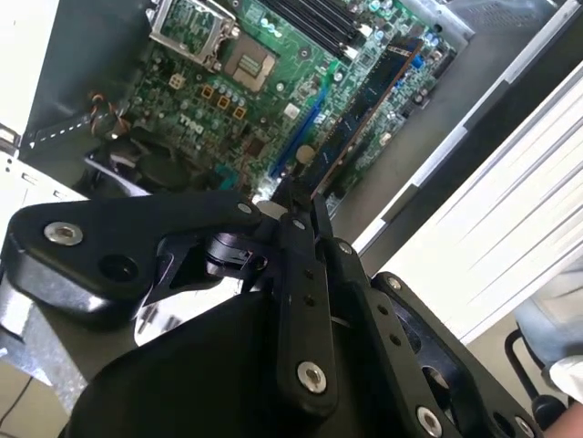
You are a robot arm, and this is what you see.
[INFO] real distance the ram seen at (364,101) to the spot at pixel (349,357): 10.6 cm
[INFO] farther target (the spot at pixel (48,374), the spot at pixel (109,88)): the spot at pixel (109,88)
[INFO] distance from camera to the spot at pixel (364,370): 7.7 cm
